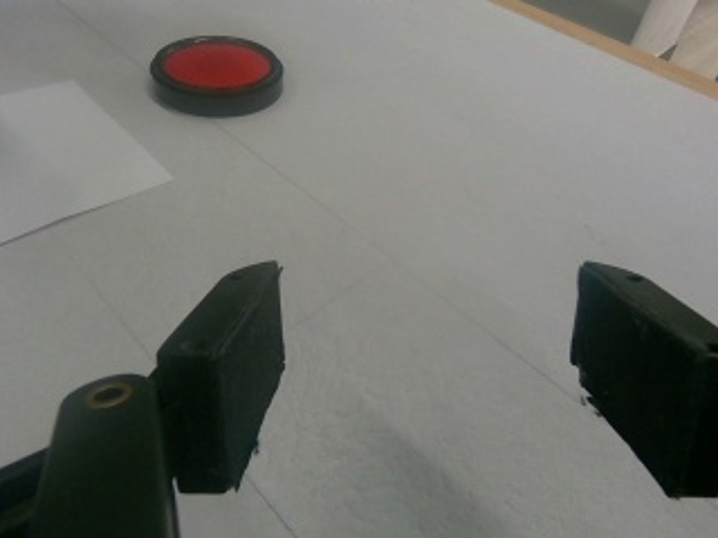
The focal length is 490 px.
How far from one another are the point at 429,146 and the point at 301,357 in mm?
143

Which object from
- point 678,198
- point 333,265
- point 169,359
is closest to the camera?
point 169,359

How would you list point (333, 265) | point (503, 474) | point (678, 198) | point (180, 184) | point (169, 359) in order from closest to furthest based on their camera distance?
point (169, 359), point (503, 474), point (333, 265), point (180, 184), point (678, 198)

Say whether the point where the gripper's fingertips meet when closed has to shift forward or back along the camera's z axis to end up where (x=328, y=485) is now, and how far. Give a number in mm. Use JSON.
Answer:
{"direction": "forward", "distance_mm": 23}

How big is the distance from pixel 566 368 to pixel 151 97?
0.786ft

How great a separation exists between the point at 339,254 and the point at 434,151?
0.300ft

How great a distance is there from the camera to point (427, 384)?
159 millimetres

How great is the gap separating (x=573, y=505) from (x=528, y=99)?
9.65 inches

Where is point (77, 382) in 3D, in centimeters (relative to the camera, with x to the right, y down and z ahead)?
(-8.4, 3.4, 15.0)

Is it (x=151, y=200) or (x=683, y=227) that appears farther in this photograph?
(x=683, y=227)

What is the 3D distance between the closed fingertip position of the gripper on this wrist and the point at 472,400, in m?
0.061

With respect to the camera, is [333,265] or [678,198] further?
[678,198]

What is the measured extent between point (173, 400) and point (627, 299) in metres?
0.072

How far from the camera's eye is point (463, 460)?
14.2 cm

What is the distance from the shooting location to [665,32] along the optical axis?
4.968ft

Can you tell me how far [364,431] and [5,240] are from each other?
0.490 feet

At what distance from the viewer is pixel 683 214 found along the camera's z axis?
0.234m

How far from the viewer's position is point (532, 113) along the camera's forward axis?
11.41 inches

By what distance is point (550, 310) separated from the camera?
18.5 centimetres

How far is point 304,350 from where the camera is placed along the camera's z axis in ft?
0.538

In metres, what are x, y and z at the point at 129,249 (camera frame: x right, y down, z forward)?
(-0.086, -0.007, 0.188)

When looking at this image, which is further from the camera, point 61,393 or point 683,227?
point 683,227

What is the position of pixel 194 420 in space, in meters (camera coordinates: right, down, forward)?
(-0.023, 0.021, 0.068)

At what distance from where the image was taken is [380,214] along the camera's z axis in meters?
0.214

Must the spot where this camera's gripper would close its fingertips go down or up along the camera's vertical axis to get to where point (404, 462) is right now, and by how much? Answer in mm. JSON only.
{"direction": "down", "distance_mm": 50}

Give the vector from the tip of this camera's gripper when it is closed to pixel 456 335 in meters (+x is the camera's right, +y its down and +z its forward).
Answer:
(0.020, 0.017, 0.062)

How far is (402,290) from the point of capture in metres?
0.186
